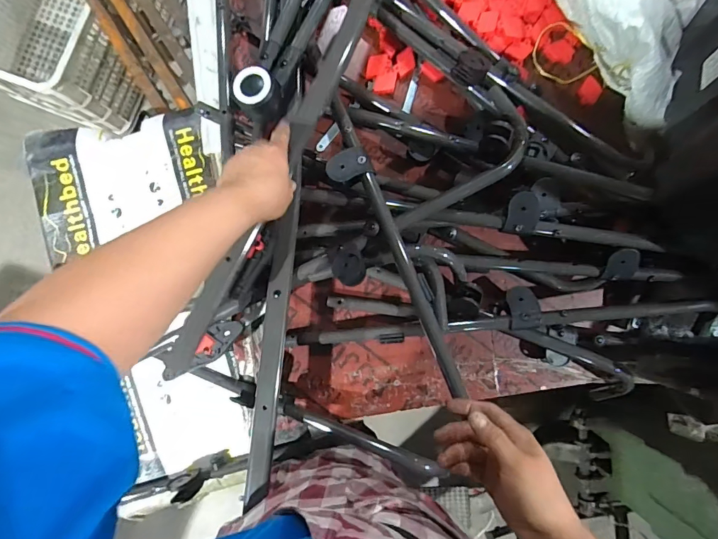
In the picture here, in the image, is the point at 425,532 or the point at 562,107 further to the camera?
the point at 562,107

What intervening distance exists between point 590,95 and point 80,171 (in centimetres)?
91.6

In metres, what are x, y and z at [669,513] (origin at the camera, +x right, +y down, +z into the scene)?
(0.984, 0.773, 1.299)

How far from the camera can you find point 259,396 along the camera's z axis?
581 mm

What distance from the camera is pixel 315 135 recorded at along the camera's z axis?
2.236 ft

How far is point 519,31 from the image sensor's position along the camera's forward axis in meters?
0.677

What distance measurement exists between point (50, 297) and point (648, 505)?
5.974ft

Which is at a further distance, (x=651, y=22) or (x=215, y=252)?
(x=651, y=22)

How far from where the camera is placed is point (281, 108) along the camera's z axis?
58.8 centimetres

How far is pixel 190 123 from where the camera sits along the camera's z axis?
778 millimetres

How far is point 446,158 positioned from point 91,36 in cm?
127.5

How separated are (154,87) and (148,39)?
11.6 centimetres

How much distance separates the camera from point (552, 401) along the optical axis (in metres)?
2.153

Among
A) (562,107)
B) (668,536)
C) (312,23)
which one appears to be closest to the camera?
(312,23)

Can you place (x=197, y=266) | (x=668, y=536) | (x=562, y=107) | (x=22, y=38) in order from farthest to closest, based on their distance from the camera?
(x=22, y=38) > (x=668, y=536) > (x=562, y=107) > (x=197, y=266)

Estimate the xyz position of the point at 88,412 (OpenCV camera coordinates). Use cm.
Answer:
(-15.4, 8.2, 24.3)

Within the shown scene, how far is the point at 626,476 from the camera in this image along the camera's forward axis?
5.008 feet

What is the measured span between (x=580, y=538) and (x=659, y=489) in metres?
1.346

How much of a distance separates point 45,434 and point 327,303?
0.467 meters

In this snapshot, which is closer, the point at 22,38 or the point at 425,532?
the point at 425,532

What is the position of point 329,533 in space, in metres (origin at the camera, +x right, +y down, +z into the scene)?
(-0.018, 0.157, 0.250)

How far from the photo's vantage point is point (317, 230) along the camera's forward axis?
2.060 ft

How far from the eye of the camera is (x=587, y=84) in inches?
27.53
